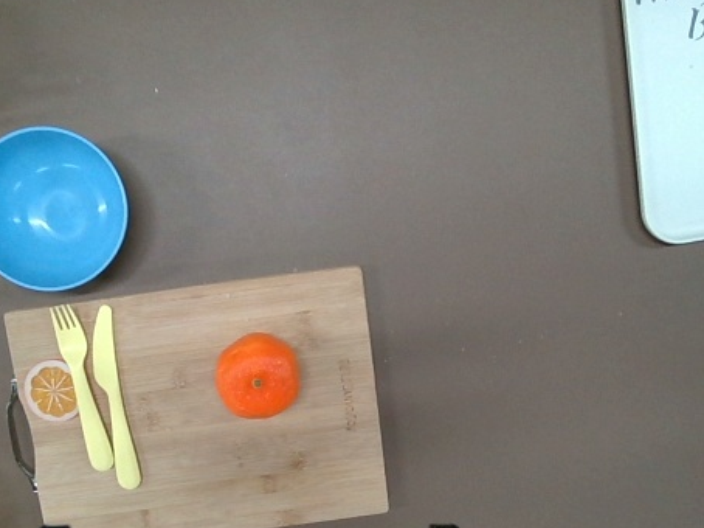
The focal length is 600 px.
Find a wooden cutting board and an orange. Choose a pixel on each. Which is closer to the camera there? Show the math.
Wooden cutting board: at (301, 475), depth ≈ 56.5 cm
Orange: at (256, 373), depth ≈ 49.4 cm
Compare the depths: 49.4 < 56.5
Answer: orange
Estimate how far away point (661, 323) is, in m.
0.56
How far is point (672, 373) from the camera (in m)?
0.57
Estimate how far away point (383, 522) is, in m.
0.58
